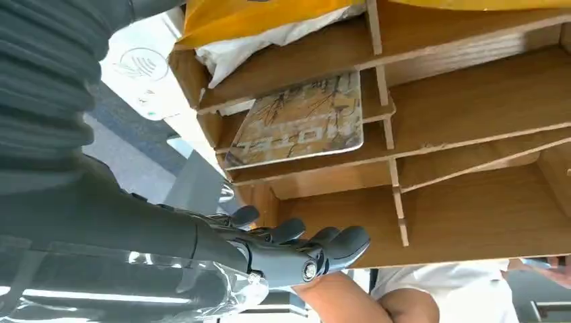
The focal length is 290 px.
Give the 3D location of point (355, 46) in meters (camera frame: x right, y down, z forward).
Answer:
(0.034, -0.057, 0.141)

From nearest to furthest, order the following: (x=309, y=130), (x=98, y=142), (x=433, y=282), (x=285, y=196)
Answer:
(x=309, y=130)
(x=285, y=196)
(x=433, y=282)
(x=98, y=142)

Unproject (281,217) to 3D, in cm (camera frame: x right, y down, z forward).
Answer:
(-0.4, 4.5, 24.6)

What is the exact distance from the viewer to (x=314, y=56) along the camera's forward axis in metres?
0.15

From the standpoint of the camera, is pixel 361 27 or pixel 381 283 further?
pixel 381 283

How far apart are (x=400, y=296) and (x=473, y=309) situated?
14.4 cm

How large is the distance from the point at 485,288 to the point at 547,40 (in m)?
0.62

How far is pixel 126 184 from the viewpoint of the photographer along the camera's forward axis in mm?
1851

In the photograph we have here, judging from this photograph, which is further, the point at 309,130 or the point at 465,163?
the point at 465,163

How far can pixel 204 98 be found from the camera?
0.538ft

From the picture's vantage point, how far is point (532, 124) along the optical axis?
0.455 ft

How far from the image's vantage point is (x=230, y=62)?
0.516ft

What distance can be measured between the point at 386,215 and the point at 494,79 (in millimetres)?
110

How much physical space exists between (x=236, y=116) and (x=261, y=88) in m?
0.04

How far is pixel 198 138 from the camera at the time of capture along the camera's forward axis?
309mm

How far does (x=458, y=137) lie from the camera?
149 mm

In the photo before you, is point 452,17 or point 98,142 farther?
point 98,142

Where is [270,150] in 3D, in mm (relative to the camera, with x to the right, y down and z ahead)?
(-6, -5, 110)

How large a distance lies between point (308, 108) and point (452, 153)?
97 millimetres

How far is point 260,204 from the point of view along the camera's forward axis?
0.22 meters

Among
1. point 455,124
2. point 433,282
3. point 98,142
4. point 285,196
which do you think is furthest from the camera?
point 98,142

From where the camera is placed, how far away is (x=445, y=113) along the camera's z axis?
159 mm

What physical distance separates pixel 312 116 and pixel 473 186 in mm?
156
